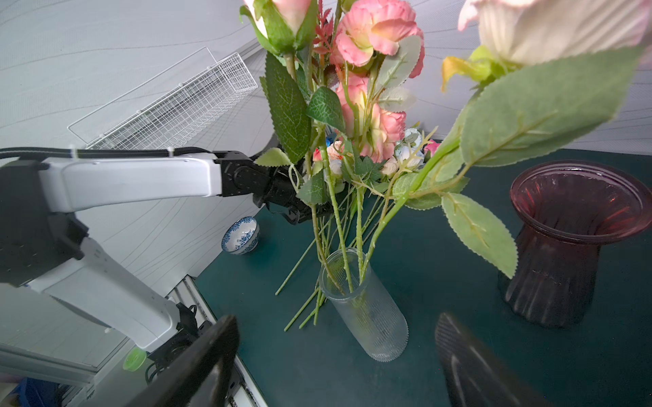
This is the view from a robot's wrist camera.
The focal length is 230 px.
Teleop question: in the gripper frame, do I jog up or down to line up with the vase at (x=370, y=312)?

down

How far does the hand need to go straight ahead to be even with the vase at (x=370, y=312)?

around 14.0 centimeters

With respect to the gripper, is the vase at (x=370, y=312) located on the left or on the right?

right

